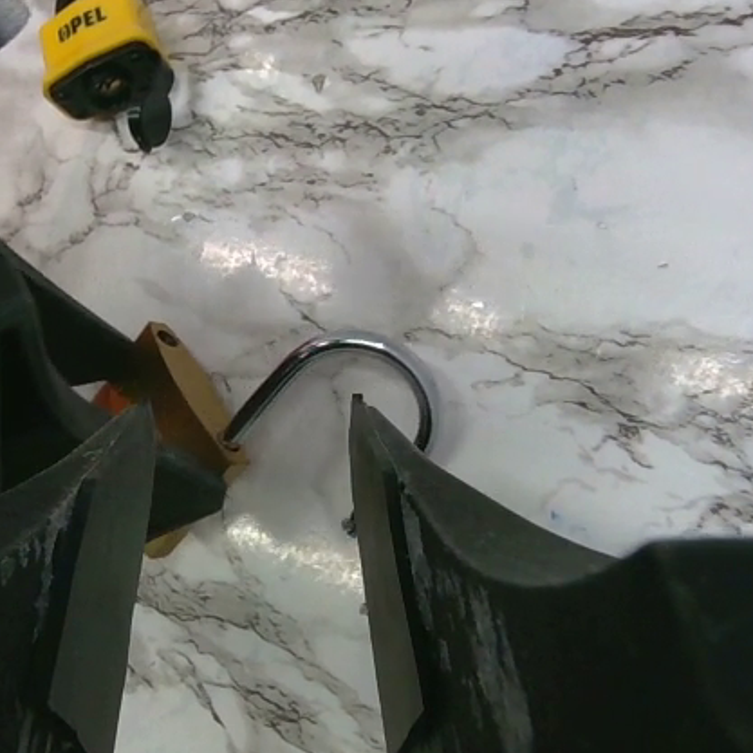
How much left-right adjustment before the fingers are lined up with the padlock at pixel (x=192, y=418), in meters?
Roughly 0.021 meters left.
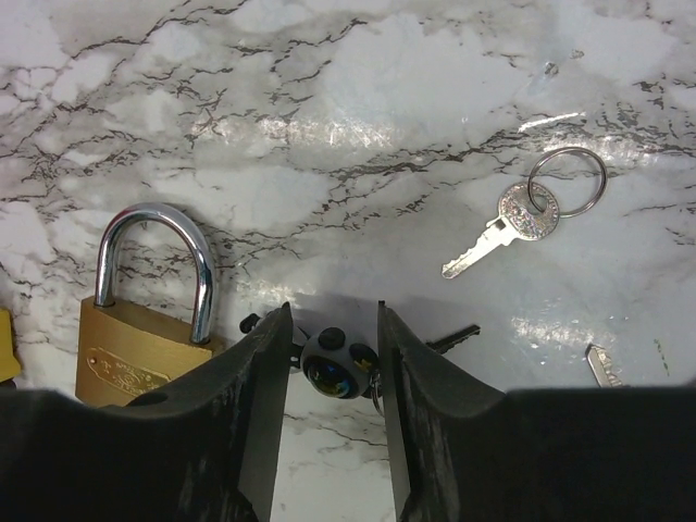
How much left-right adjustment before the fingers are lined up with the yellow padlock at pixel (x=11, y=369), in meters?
Roughly 0.164 meters left.
